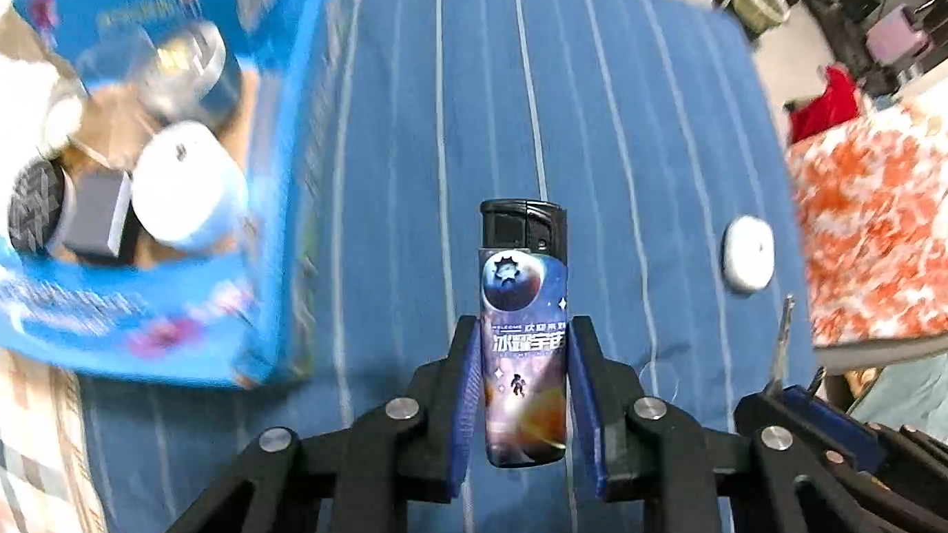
- Tell me how wide the lighter is.
- about 2.3 centimeters
